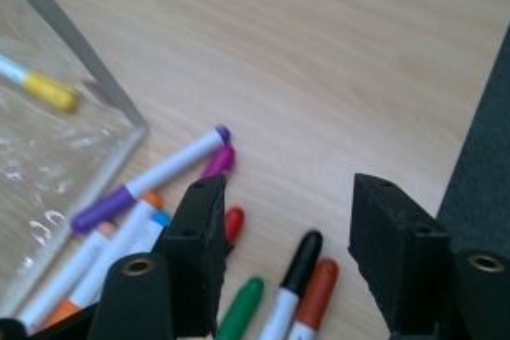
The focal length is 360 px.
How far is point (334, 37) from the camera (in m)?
0.34
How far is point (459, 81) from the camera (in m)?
0.32
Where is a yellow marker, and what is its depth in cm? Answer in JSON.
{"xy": [58, 94], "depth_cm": 29.4}
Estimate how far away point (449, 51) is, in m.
0.33
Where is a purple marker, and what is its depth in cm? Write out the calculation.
Position in the image: (103, 212)
Edges: (73, 230), (228, 130)
Span in pixels = sqrt((228 - 73)**2 + (230 - 130)**2) = 184 px
Actual span ~ 13.4 cm
Distance = focal length * actual span / span in pixels = 360 * 13.4 / 184 = 26.2 cm
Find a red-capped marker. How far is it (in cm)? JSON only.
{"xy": [324, 279], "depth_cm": 23.6}
